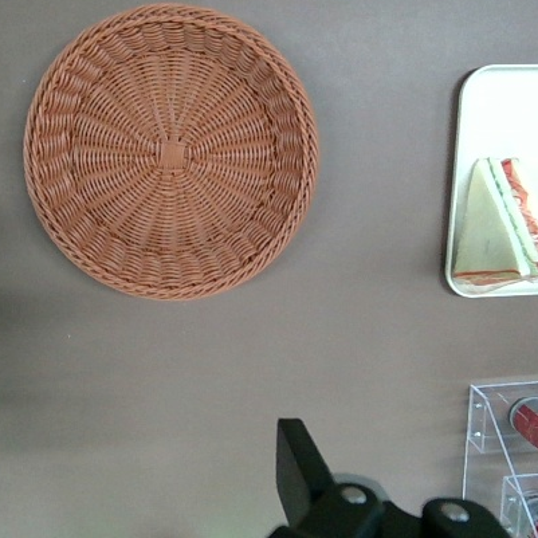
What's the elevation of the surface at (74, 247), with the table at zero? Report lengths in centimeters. 5.8 cm
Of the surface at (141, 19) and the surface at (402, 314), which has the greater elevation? the surface at (141, 19)
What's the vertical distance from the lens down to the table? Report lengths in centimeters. 58.0 cm
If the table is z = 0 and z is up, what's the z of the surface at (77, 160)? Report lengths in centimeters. 2.5 cm
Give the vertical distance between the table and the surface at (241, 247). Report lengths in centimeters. 3.4 cm
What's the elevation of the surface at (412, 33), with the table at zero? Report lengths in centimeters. 0.0 cm
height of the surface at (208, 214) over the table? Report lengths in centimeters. 1.7 cm
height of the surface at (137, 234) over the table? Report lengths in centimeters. 2.1 cm
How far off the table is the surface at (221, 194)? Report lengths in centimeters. 1.7 cm
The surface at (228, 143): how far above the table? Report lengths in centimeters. 1.6 cm
